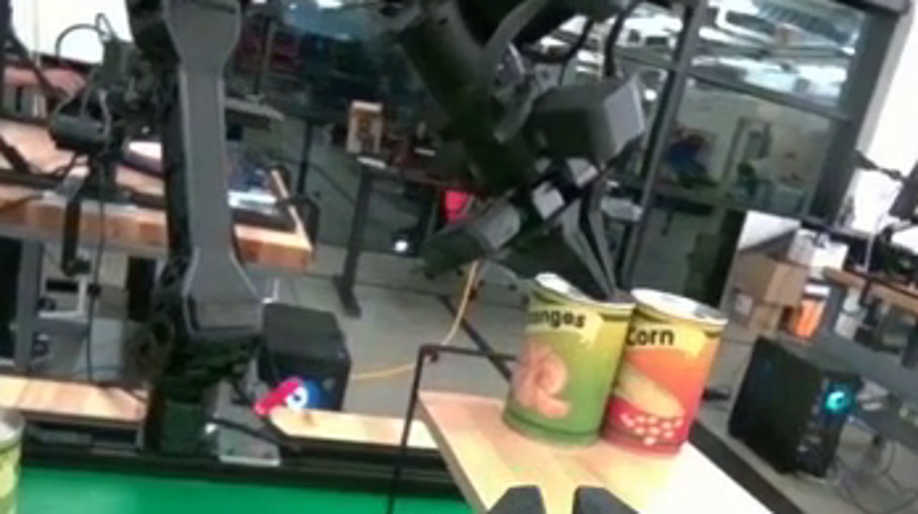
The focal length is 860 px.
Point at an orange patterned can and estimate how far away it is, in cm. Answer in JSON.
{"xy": [676, 328], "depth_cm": 56.0}
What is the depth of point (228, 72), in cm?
68.1
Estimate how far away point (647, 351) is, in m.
0.570
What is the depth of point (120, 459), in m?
0.696
